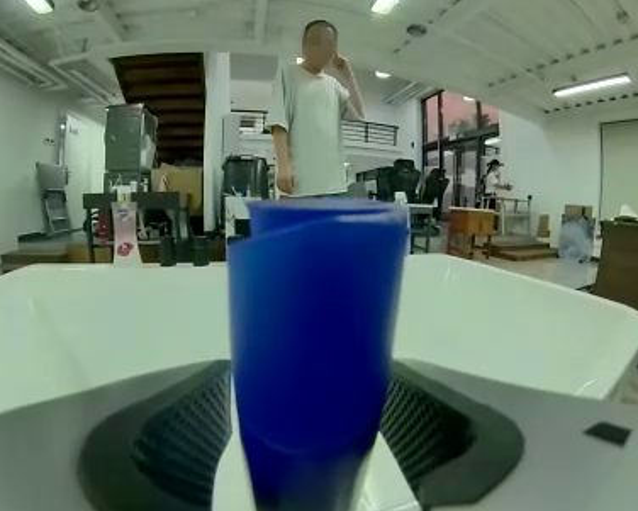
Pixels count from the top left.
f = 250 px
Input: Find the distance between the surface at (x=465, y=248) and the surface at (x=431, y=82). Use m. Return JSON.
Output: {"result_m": 2.49}
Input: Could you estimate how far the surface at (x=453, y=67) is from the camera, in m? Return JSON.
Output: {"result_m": 2.93}
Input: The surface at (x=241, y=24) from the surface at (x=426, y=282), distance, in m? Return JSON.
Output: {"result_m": 3.26}
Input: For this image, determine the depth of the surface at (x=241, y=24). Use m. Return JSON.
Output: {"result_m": 2.18}
